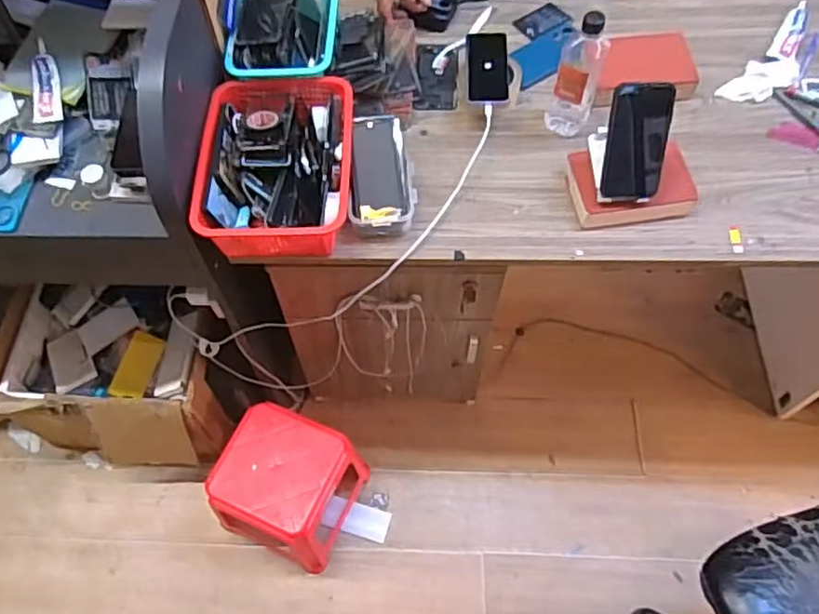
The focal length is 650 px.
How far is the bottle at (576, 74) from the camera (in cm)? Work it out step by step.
Opposite edges: (595, 10), (561, 137)
Physical size parallel to the image plane: about 19.2 cm
Size in pixels = sqrt((595 - 561)^2 + (137 - 10)^2) = 131 px
Depth = focal length * physical size / size in pixels = 650 * 19.2 / 131 = 95.3 cm
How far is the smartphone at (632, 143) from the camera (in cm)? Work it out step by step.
Opposite edges: (647, 83), (625, 203)
Physical size parallel to the image plane: about 16.4 cm
Size in pixels = sqrt((647 - 625)^2 + (203 - 83)^2) = 122 px
Depth = focal length * physical size / size in pixels = 650 * 16.4 / 122 = 87.4 cm
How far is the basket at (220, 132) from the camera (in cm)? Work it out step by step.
Opposite edges: (271, 82), (271, 259)
Physical size parallel to the image plane: about 26.5 cm
Size in pixels = 259 - 82 = 177 px
Depth = focal length * physical size / size in pixels = 650 * 26.5 / 177 = 97.3 cm
